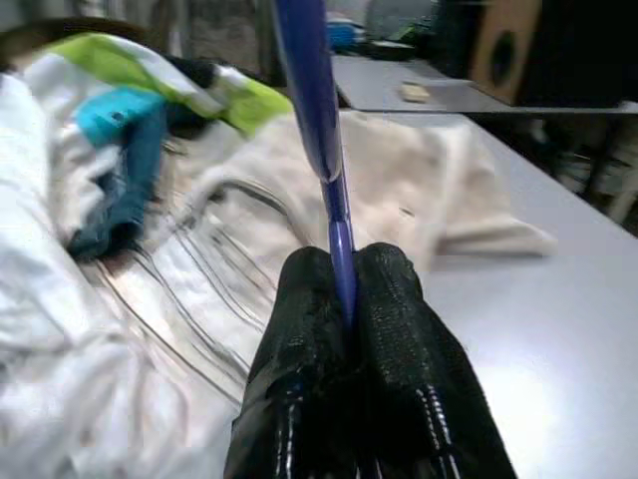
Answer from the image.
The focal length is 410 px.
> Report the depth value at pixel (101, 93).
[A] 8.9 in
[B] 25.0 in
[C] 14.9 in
[C] 14.9 in
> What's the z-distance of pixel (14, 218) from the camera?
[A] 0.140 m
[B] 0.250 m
[B] 0.250 m
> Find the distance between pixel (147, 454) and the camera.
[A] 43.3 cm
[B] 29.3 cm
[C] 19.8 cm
[C] 19.8 cm
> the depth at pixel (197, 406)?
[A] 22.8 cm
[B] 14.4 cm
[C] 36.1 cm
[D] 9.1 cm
[A] 22.8 cm
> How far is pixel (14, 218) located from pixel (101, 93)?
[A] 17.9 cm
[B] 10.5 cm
[A] 17.9 cm
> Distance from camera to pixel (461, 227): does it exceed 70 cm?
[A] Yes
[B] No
[B] No
